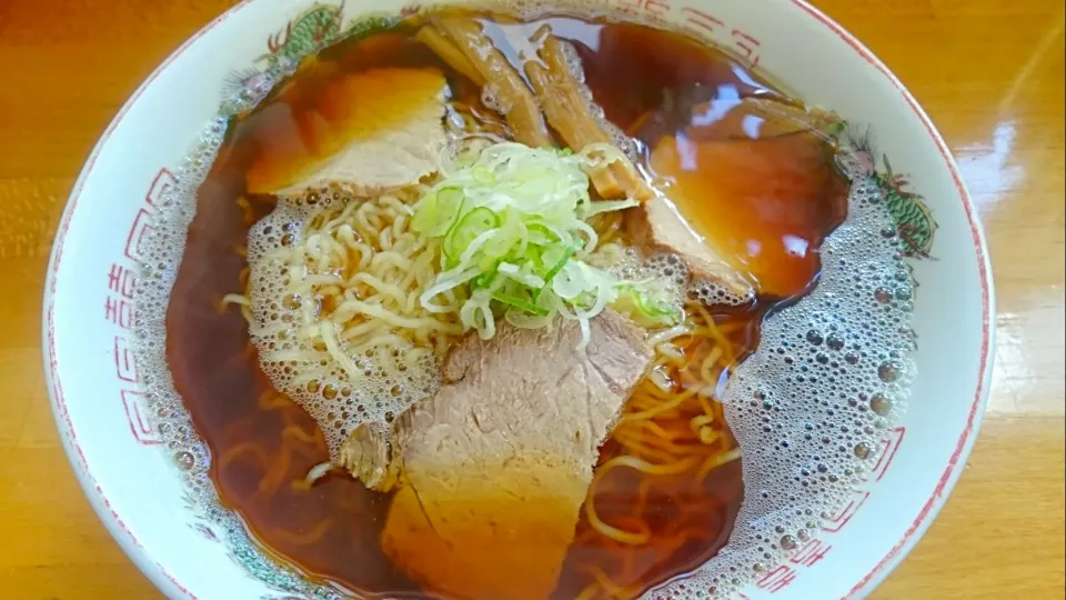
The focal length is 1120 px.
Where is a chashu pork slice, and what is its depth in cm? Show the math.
Pixel: (359, 137)
Endpoints: (248, 179), (445, 99)
Span in the image = √((445 - 248)² + (179 - 99)²) = 213 px
Actual span ≈ 4.8 cm
Distance from the camera = focal length · actual span / span in the image = 1120 · 4.8 / 213 = 25.2 cm
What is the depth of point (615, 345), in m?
0.23
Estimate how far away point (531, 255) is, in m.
0.23
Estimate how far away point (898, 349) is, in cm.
23.6
